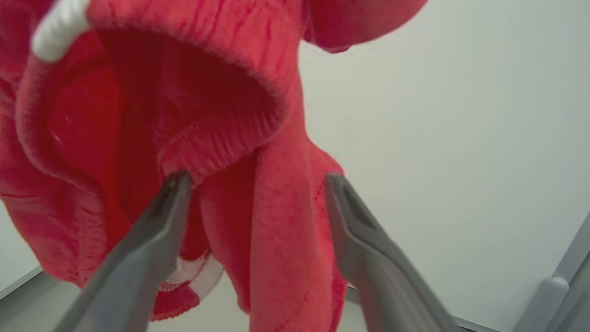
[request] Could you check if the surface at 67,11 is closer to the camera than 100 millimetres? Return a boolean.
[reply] true
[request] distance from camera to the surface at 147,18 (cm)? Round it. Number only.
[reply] 7
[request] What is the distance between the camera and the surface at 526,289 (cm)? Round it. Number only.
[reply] 65
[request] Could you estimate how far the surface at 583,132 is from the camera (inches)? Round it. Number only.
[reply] 21
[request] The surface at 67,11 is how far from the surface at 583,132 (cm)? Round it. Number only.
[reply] 67
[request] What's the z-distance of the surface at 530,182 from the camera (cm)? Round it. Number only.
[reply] 59
